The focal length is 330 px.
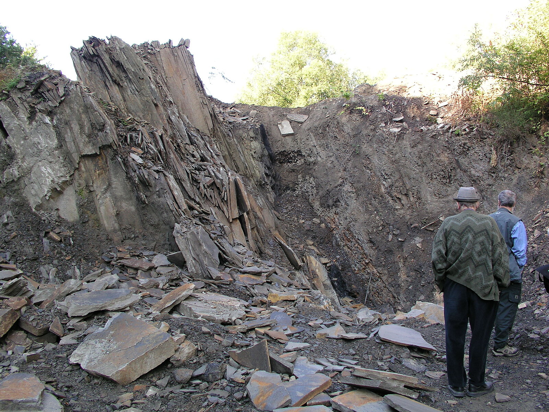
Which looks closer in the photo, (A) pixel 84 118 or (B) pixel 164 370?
(B) pixel 164 370

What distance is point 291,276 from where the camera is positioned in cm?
844

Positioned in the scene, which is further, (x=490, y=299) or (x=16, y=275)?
(x=16, y=275)

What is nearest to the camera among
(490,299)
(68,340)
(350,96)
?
(490,299)

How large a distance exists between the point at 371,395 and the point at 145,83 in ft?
31.6

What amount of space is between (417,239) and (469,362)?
7287mm

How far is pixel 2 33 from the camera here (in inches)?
481

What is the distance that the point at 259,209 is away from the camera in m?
10.3

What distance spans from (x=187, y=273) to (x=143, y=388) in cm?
329

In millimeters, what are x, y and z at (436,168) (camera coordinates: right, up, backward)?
(5263, 1206, -10562)

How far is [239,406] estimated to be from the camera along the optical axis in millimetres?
2760

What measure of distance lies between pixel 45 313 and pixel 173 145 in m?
6.02

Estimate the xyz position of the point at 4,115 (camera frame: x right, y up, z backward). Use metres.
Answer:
(-5.51, 1.84, -6.65)

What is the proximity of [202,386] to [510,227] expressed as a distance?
4016mm

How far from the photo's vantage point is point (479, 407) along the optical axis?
2820 millimetres

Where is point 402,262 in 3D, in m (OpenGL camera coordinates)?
(3.86, -1.69, -9.82)

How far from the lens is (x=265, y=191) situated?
12555 mm

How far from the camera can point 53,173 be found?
22.1ft

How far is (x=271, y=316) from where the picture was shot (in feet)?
16.4

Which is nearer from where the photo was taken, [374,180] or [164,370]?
[164,370]

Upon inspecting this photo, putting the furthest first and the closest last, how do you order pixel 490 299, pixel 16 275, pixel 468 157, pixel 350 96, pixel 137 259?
pixel 350 96, pixel 468 157, pixel 137 259, pixel 16 275, pixel 490 299

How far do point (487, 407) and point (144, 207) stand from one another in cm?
670

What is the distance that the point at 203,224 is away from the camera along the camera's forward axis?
7.64m
